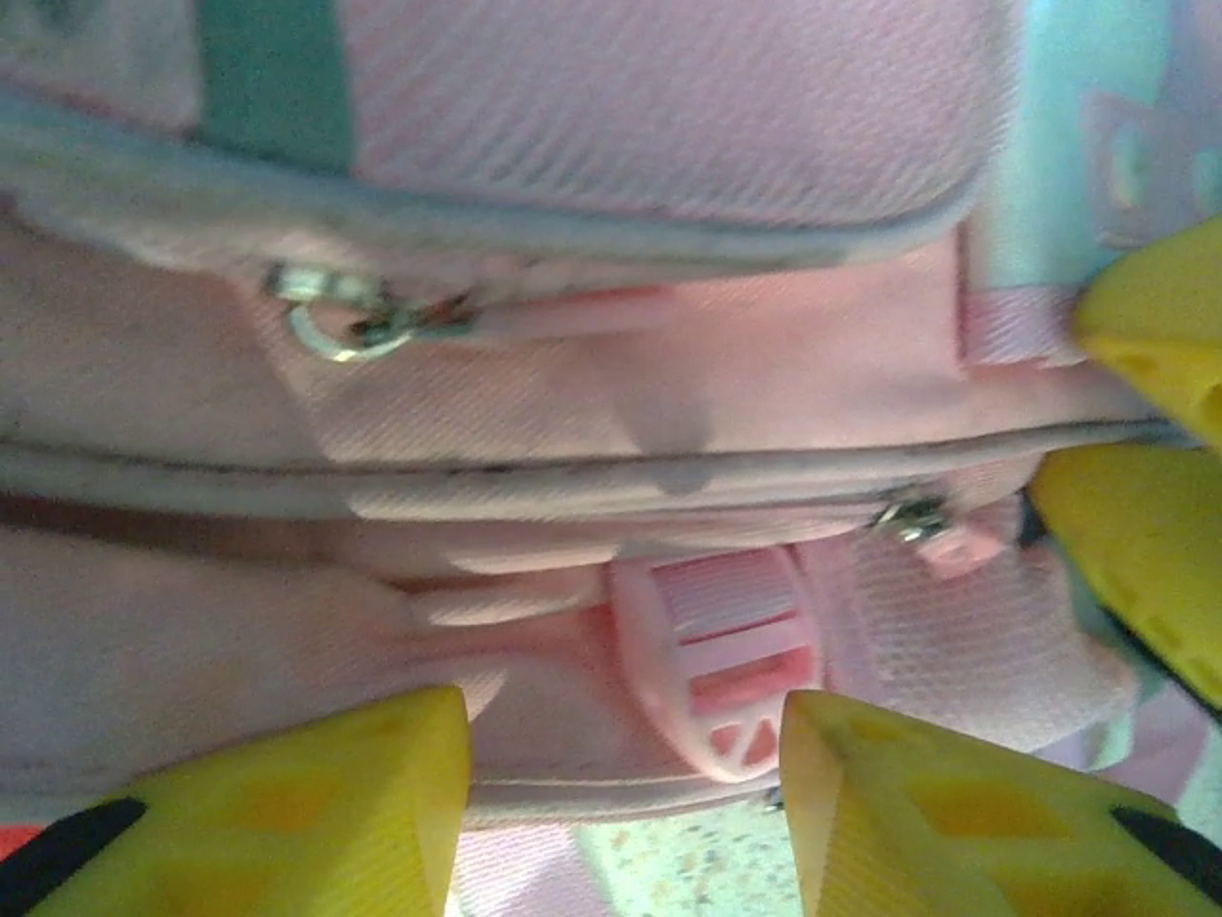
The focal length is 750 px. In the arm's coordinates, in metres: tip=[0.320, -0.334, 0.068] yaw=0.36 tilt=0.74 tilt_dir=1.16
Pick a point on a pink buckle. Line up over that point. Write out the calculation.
Pink buckle: pixel (713, 658)
Spot straight below the gripper: (584, 710)
Gap right in the picture ~ 0.015 m
Gap up in the picture ~ 0.007 m
Picture right, in the arm's axes = (cos(yaw), sin(yaw)) = (cos(0.36), sin(0.36)) = (0.936, 0.352)
Picture up, in the arm's axes = (-sin(yaw), cos(yaw)) = (-0.352, 0.936)
Move = gap right * picture right + gap up * picture up = 0.015 * (0.936, 0.352) + 0.007 * (-0.352, 0.936) = (0.012, 0.012) m
Goal = tip + move = (0.320, -0.334) + (0.012, 0.012) = (0.332, -0.322) m
Length of the move = sqrt(0.012**2 + 0.012**2) = 0.017 m
Already lined up (within 0.02 m)? 0.017 < 0.02, so yes
